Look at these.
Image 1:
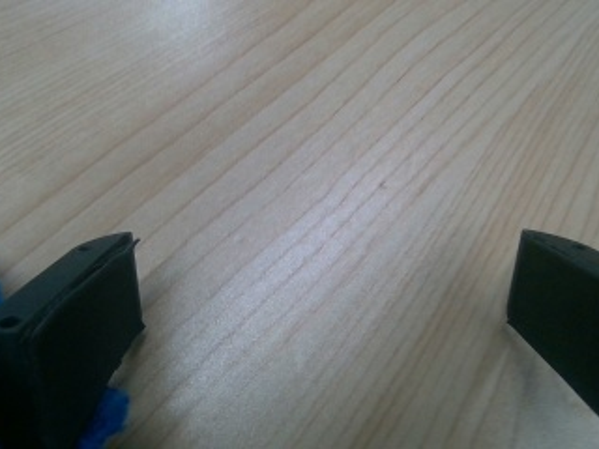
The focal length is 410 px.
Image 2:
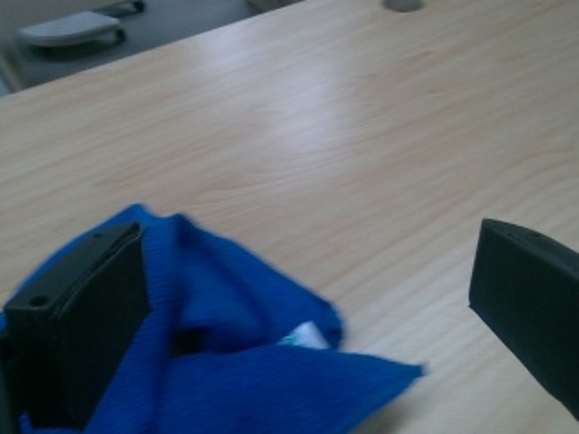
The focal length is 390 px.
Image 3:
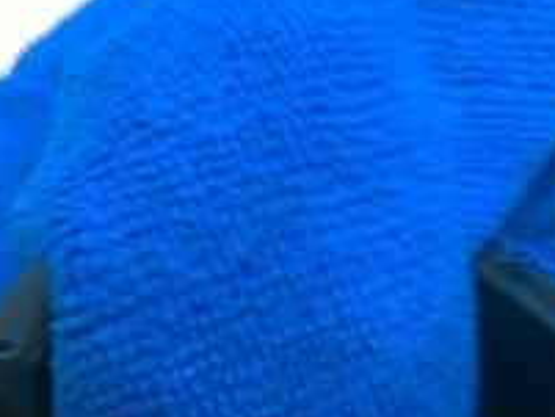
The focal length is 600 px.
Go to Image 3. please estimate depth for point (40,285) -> 78 mm
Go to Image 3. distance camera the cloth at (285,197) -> 70 mm
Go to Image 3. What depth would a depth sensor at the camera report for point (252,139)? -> 70 mm
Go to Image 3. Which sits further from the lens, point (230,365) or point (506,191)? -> point (506,191)
